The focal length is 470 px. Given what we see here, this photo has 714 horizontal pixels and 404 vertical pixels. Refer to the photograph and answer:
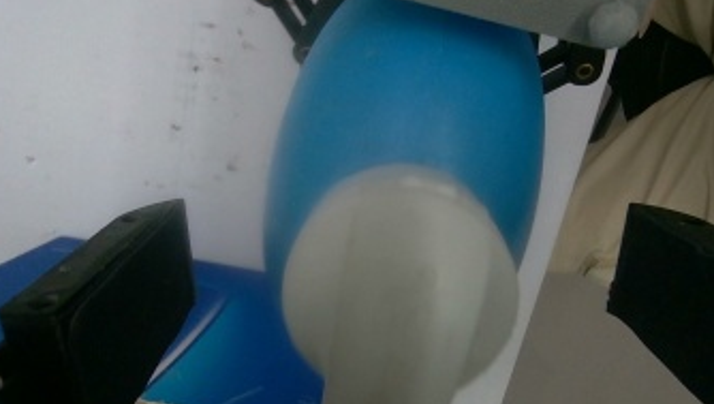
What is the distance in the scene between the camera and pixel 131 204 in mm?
363

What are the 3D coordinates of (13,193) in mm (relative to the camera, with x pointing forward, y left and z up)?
(361, 270, 7)

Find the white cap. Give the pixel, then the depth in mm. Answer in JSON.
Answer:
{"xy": [398, 293], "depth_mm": 56}

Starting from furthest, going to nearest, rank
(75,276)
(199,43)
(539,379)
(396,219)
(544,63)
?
(539,379) > (199,43) > (544,63) > (75,276) > (396,219)

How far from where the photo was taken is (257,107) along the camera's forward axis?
342 mm

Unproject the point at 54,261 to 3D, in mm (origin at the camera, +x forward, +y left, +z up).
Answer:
(324, 212, -42)

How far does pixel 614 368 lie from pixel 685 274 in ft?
4.14

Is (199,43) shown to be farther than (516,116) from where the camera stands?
Yes

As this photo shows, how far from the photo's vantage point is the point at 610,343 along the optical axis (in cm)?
112.8

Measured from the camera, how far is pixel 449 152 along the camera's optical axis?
66 millimetres

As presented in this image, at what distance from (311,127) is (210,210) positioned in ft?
0.97

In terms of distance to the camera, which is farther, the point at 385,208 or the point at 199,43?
the point at 199,43

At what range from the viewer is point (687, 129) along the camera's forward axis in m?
0.47

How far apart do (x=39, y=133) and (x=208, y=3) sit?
0.17 m

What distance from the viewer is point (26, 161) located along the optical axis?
1.162ft

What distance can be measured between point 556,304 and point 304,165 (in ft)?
3.77

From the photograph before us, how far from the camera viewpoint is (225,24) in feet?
1.07

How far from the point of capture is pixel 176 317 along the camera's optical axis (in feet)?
0.34
